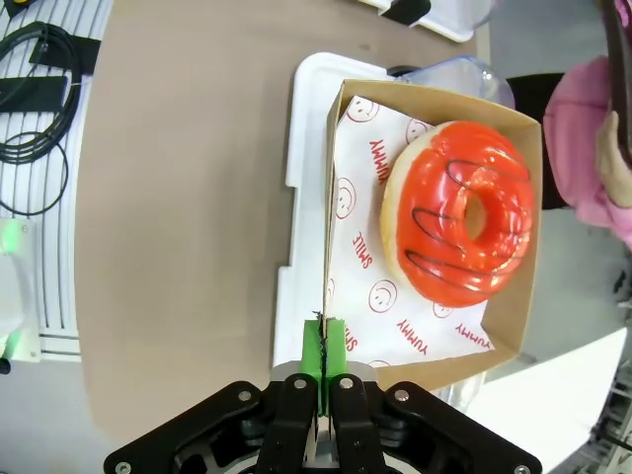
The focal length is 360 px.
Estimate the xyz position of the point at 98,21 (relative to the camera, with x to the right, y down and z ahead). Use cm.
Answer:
(-35.8, -36.7, 42.7)

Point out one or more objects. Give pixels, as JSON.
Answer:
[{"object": "donut", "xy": [457, 226]}]

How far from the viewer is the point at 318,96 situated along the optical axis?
1.426ft

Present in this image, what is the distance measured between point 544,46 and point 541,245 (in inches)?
59.50

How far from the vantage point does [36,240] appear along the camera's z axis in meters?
0.441

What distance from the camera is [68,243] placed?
465 mm

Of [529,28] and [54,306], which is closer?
[54,306]

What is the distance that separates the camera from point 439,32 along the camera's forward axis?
48.9 cm

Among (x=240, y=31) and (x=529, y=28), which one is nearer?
(x=240, y=31)

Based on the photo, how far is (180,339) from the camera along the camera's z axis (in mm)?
416

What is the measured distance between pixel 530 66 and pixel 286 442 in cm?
272.0

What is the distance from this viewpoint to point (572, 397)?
934 millimetres

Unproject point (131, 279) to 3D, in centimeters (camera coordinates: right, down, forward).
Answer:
(-21.9, 4.2, 38.6)

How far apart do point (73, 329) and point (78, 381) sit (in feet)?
2.777

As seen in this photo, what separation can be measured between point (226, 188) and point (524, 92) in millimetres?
757

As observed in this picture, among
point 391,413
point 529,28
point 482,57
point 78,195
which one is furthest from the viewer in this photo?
point 529,28

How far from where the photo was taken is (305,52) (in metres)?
0.432

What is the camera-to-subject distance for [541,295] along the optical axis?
2.266 meters
